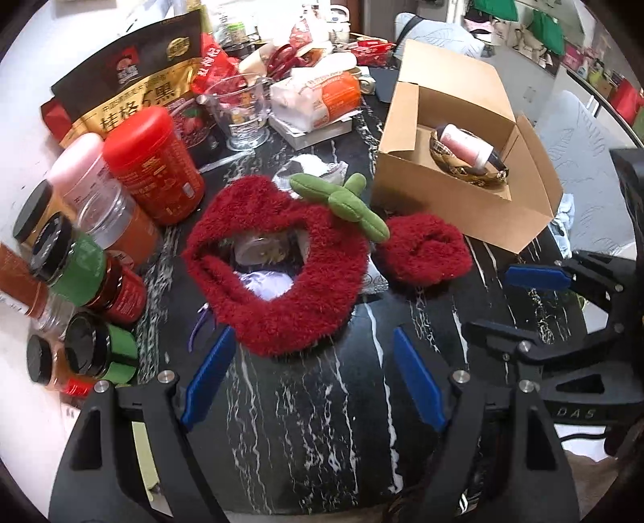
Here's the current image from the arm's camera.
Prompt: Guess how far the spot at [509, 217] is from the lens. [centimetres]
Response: 22.7

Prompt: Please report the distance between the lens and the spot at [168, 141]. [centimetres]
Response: 22.9

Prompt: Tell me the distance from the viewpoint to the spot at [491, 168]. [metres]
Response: 0.341

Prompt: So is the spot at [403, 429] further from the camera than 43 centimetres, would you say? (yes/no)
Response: No

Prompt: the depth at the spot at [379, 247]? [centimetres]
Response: 24.6

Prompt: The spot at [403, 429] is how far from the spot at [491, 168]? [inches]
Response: 16.9

